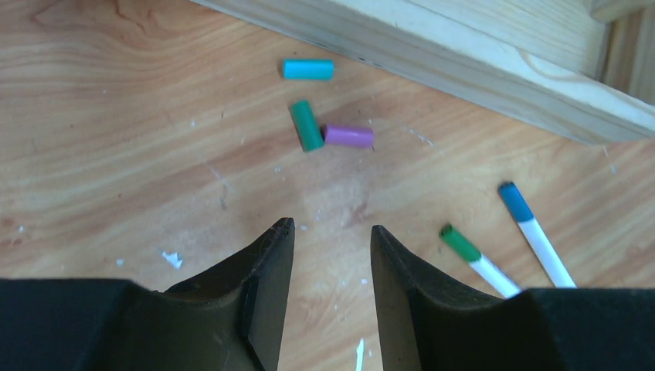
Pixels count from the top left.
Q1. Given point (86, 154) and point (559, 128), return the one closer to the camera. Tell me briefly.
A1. Of point (86, 154) and point (559, 128), the camera is closer to point (86, 154).

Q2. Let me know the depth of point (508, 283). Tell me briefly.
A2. Relative to the camera, point (508, 283) sits at a depth of 23.8 centimetres.

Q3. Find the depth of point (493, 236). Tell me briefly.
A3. The distance between the lens and point (493, 236) is 24.5 centimetres.

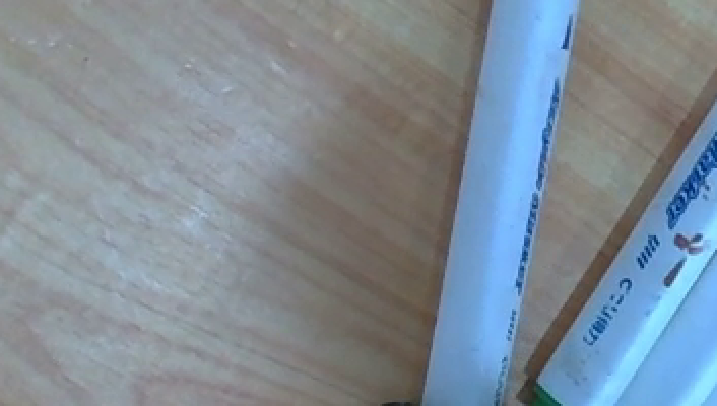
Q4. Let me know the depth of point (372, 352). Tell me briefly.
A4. Relative to the camera, point (372, 352) sits at a depth of 14.6 centimetres.

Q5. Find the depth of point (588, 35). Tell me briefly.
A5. The distance between the lens and point (588, 35) is 13.7 centimetres.

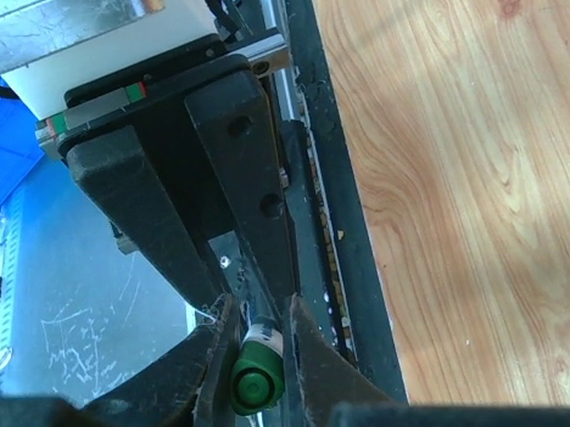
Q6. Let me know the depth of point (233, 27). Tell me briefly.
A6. Relative to the camera, point (233, 27) sits at a depth of 43.1 centimetres.

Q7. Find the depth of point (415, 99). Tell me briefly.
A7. The distance between the lens and point (415, 99) is 30.7 centimetres.

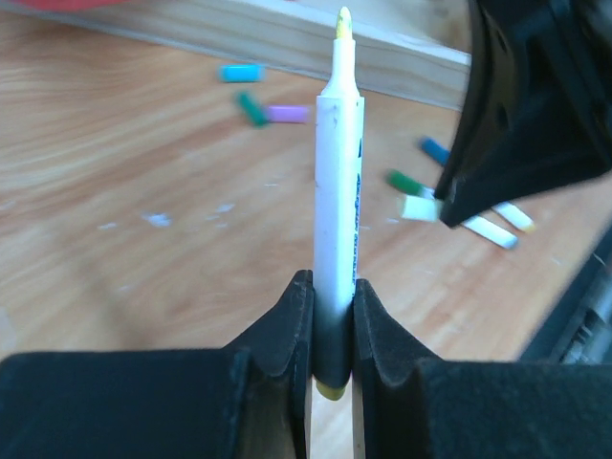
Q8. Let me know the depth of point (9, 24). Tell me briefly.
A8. Relative to the camera, point (9, 24) sits at a depth of 29.0 centimetres.

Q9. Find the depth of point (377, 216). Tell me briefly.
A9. The distance between the lens and point (377, 216) is 31.2 centimetres.

